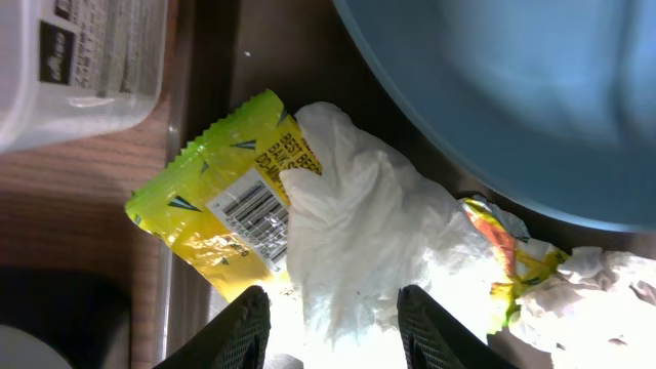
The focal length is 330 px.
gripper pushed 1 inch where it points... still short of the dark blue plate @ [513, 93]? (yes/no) yes
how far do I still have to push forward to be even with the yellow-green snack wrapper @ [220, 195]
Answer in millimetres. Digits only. 14
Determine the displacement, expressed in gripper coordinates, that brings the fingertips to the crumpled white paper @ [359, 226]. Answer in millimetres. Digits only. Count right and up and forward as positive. (9, 21, 8)
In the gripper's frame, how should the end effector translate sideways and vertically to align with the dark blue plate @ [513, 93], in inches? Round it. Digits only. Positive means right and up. (3, 2)
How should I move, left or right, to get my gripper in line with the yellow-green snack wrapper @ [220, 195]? left
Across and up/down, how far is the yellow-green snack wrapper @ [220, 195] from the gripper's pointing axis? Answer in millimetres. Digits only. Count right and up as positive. (-31, 27)
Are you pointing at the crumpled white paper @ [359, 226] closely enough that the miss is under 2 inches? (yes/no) yes
